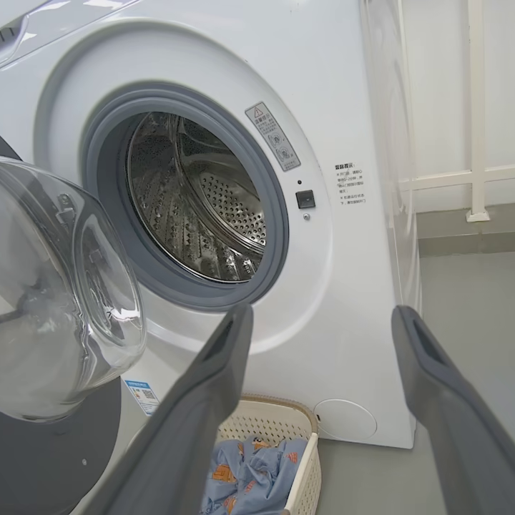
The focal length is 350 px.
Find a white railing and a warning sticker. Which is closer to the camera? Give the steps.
White railing: at (481, 174), depth ~ 105.8 cm
Warning sticker: at (262, 119), depth ~ 38.7 cm
Depths: 38.7 < 105.8
Answer: warning sticker
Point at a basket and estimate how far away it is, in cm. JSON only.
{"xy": [272, 419], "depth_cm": 58.2}
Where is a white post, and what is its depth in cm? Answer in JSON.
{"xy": [475, 215], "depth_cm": 111.7}
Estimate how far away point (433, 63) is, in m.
0.983
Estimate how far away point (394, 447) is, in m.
0.592
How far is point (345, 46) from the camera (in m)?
0.317
